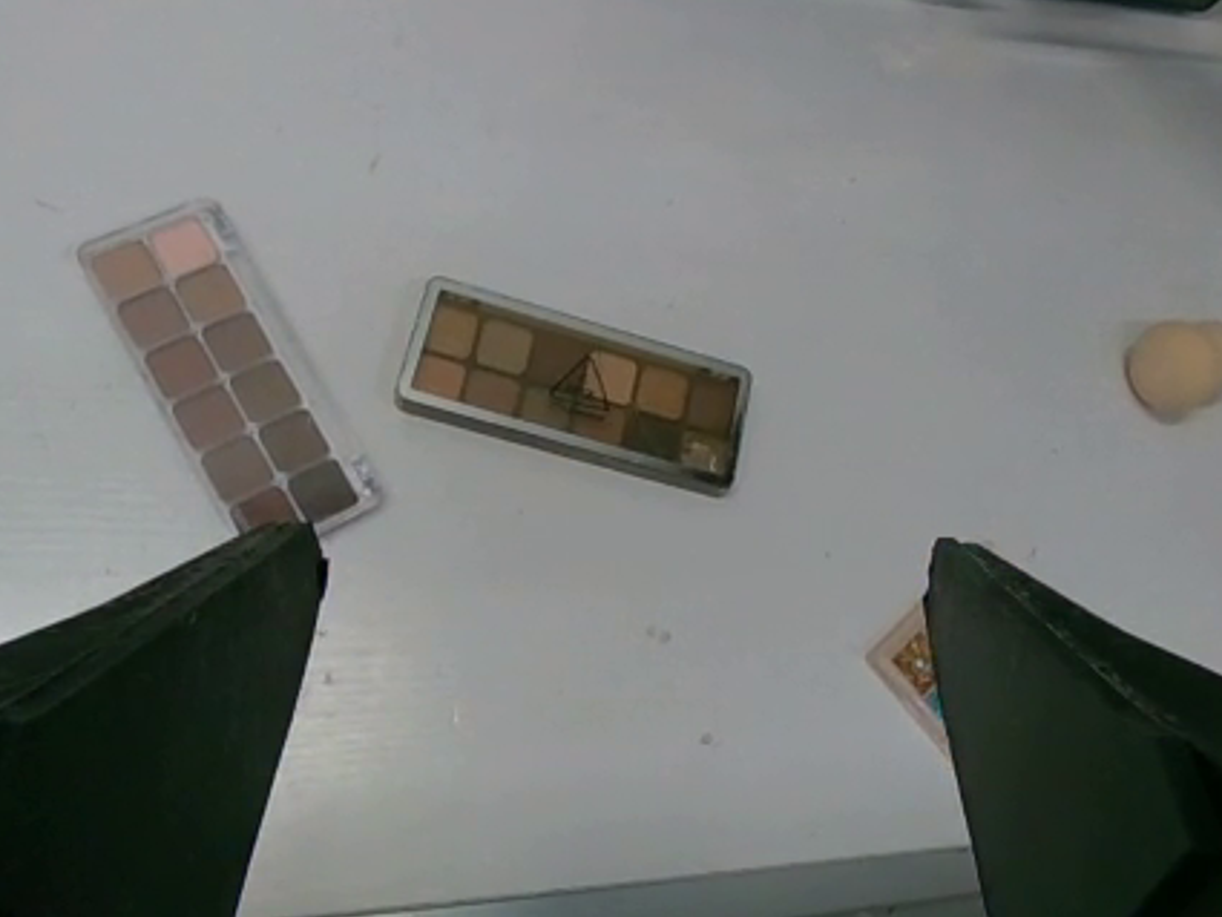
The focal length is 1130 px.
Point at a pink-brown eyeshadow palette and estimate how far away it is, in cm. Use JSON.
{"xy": [231, 378], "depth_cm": 39.4}
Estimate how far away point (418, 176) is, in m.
0.44
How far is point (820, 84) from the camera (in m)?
0.51
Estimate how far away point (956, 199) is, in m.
0.51
